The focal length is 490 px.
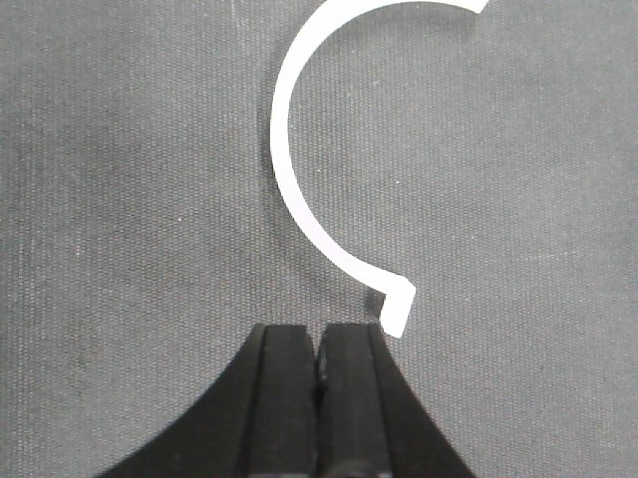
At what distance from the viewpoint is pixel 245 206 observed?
249mm

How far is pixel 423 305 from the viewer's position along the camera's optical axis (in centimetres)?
25.7

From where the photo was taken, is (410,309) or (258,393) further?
(410,309)

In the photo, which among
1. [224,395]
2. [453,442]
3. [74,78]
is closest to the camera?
[224,395]

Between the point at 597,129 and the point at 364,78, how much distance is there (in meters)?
0.132

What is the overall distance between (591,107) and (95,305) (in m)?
0.280

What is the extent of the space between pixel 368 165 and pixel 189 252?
10.1 centimetres

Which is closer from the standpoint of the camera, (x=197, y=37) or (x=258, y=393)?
(x=258, y=393)

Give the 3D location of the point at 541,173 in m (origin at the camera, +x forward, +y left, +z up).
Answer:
(0.266, -0.126, 0.023)

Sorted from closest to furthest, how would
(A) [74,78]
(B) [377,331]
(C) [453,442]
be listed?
1. (B) [377,331]
2. (C) [453,442]
3. (A) [74,78]

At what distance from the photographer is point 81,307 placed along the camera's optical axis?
0.239 m

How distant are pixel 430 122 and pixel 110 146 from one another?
0.164 metres

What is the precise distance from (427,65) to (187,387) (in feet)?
0.675

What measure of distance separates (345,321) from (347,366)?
151 millimetres

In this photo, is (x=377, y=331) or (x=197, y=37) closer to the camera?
(x=377, y=331)

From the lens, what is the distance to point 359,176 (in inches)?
10.06

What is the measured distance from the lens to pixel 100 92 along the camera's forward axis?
243 mm

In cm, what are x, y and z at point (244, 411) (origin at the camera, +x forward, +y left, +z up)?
(7.9, 1.0, -3.1)

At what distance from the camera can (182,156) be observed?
9.71 inches

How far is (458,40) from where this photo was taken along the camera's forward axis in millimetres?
264

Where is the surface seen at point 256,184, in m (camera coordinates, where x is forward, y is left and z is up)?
(0.250, 0.026, 0.016)

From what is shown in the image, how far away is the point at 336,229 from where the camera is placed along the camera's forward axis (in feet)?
0.830

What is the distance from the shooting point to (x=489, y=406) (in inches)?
10.20
